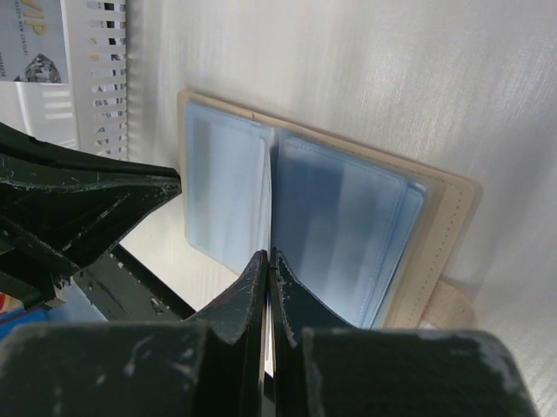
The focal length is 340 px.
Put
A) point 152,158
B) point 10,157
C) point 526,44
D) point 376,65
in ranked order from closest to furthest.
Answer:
point 526,44, point 376,65, point 10,157, point 152,158

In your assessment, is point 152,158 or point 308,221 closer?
point 308,221

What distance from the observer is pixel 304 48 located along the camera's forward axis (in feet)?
0.46

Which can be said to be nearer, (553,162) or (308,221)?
(553,162)

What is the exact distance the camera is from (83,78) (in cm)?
20.3

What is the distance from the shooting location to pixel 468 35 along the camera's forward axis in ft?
0.33

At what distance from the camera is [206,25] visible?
17.0cm

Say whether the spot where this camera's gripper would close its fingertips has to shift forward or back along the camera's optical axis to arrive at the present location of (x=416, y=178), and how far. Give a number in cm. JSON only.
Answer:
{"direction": "back", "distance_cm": 2.5}

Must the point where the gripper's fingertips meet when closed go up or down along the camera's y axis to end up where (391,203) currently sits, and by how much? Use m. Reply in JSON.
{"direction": "up", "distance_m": 0.023}

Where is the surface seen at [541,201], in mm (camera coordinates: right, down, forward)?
(80, -3, 102)

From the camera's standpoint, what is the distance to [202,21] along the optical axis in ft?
0.56

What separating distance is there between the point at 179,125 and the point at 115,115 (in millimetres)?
64

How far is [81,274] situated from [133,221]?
0.28 metres

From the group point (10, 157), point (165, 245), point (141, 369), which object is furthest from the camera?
point (165, 245)

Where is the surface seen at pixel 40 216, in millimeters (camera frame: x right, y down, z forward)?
(-123, 3, 174)

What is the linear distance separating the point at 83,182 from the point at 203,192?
0.209 ft

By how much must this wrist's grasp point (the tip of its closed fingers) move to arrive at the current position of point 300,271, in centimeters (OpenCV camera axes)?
(1.5, 1.1, 2.6)

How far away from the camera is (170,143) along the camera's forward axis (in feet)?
0.73

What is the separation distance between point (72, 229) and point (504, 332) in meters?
0.21

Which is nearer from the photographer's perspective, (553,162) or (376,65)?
(553,162)

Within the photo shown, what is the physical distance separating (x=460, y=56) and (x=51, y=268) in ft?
0.70

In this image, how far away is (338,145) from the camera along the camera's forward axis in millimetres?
140

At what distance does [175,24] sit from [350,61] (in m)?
0.11

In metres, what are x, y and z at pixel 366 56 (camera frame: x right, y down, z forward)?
(0.032, -0.056, 0.123)

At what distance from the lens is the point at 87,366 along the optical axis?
31mm

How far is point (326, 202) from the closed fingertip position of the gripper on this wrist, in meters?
0.04

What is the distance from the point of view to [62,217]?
0.598 feet
